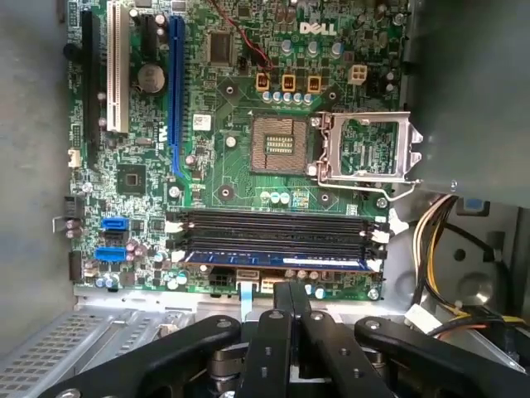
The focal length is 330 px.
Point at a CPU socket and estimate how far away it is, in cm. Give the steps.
Pixel: (277, 143)
Edge pixels: (252, 144), (306, 146)
Apparent size = sqrt((306 - 252)^2 + (146 - 144)^2) = 54 px
Real size: about 4.0 cm
Distance from the camera = focal length * real size / apparent size = 330 * 4.0 / 54 = 24.4 cm
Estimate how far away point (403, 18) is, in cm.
23.0
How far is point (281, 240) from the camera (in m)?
0.245
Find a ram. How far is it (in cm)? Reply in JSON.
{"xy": [277, 261], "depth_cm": 23.2}
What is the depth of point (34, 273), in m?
0.218
